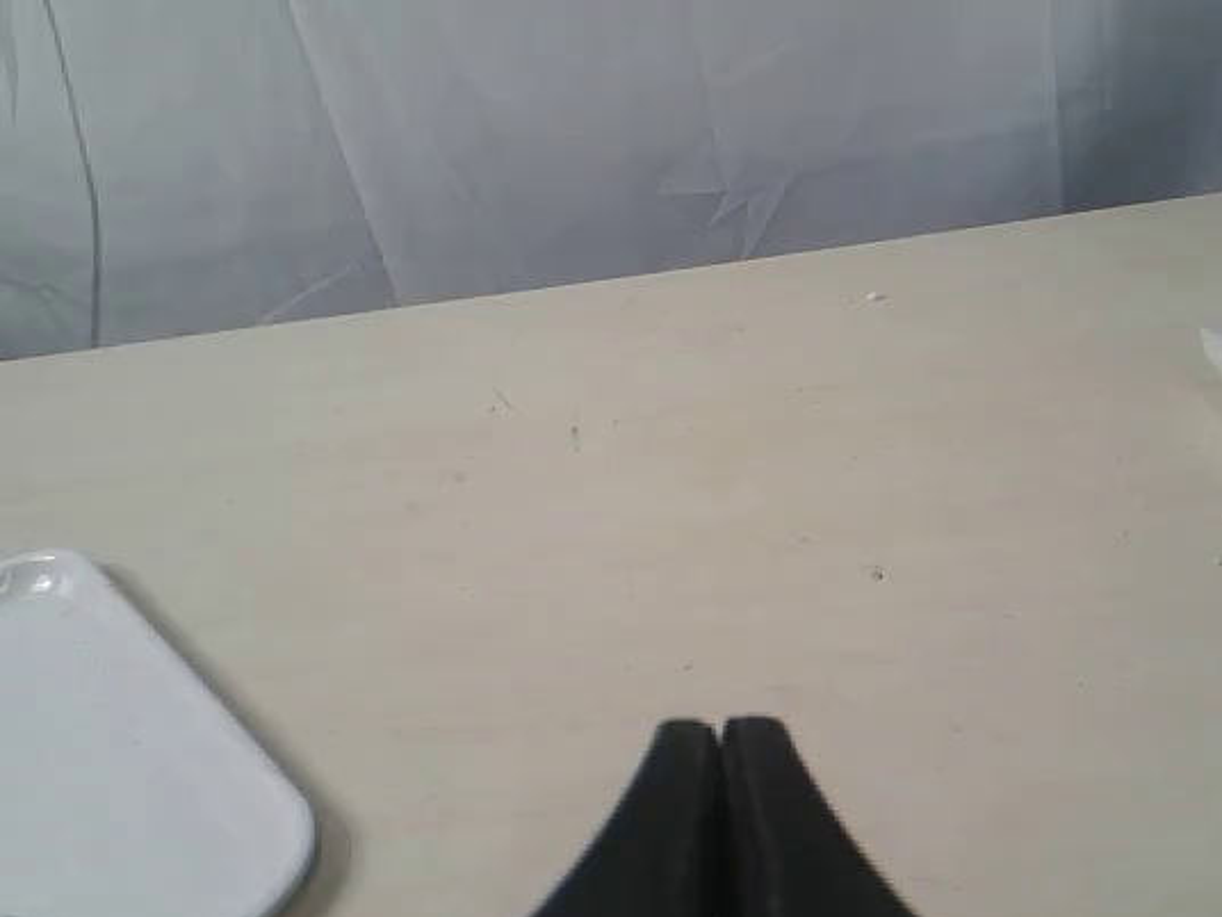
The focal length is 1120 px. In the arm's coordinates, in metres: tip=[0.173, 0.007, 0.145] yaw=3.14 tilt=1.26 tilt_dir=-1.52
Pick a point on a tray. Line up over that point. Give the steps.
Tray: pixel (137, 776)
Where the gripper would land: below the picture
Gap right in the picture: about -0.220 m
Gap up in the picture: about 0.161 m
Picture right, in the arm's axes = (cos(yaw), sin(yaw)) = (cos(3.14), sin(3.14)) = (-1.000, 0.002)
Picture up, in the arm's axes = (-sin(yaw), cos(yaw)) = (-0.002, -1.000)
Move = gap right * picture right + gap up * picture up = -0.220 * (-1.000, 0.002) + 0.161 * (-0.002, -1.000) = (0.220, -0.161) m
Goal = tip + move = (0.173, 0.007) + (0.220, -0.161) = (0.393, -0.154) m
Length of the move = sqrt(0.220^2 + (-0.161)^2) = 0.273 m
Lined up already (within 0.02 m)? 0.273 >= 0.02, so no
